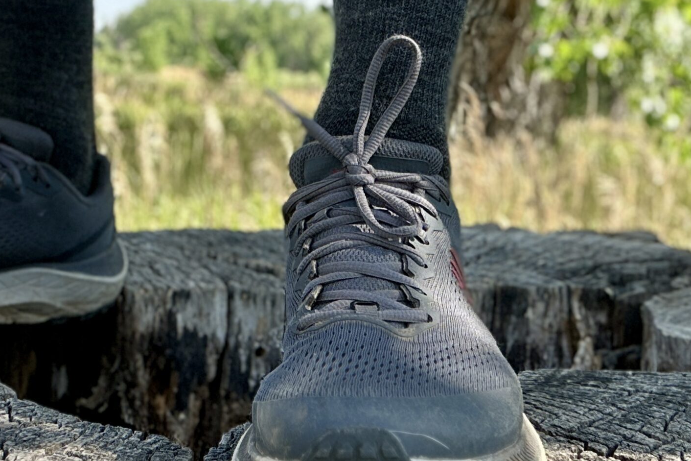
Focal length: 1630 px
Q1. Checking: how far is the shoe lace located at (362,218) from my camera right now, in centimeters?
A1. About 70.4 cm

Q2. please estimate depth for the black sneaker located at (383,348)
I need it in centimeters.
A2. About 66.2 cm

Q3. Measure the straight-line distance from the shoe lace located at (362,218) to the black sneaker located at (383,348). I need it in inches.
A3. About 2.7 in

